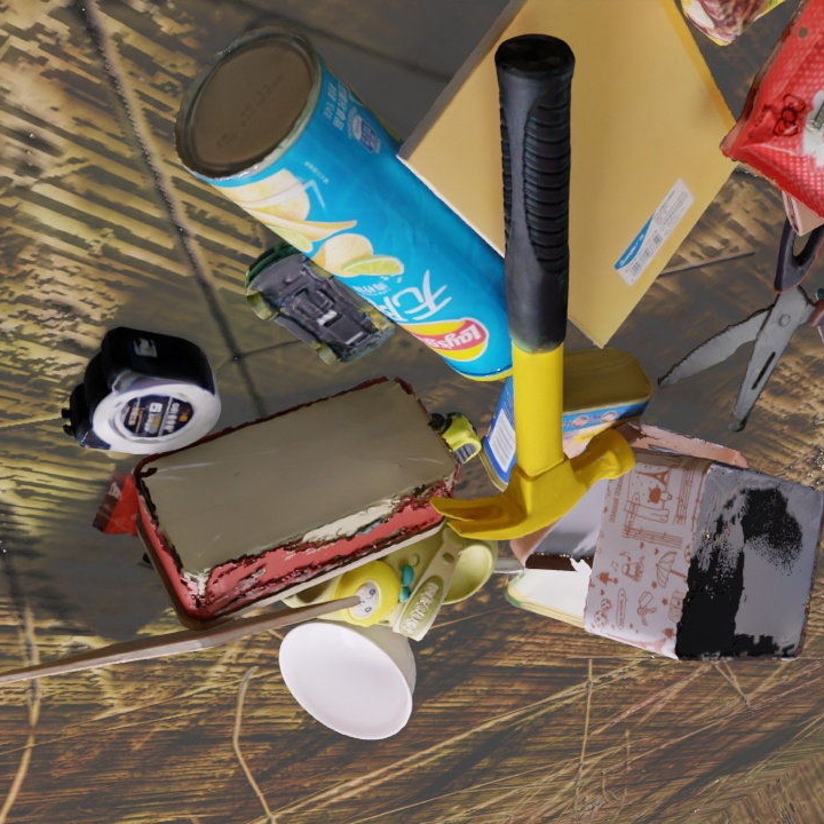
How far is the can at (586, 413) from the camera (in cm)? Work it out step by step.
Edge pixels: (481, 458), (650, 380)
Real span parallel to the image plane ~ 12.6 cm
Apparent span = sqrt((650 - 481)**2 + (458 - 380)**2) = 186 px
Focal length ~ 1050 px
Depth = focal length * real span / apparent span = 1050 * 12.6 / 186 = 71.1 cm
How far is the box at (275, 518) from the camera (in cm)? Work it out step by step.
Edge pixels: (148, 555), (449, 445)
Real span parallel to the image plane ~ 18.2 cm
Apparent span = sqrt((449 - 148)**2 + (555 - 445)**2) = 320 px
Depth = focal length * real span / apparent span = 1050 * 18.2 / 320 = 59.7 cm
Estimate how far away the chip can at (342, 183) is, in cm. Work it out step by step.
Edge pixels: (179, 109), (510, 357)
Real span parallel to the image plane ~ 19.4 cm
Apparent span = sqrt((510 - 179)**2 + (357 - 109)**2) = 414 px
Depth = focal length * real span / apparent span = 1050 * 19.4 / 414 = 49.2 cm
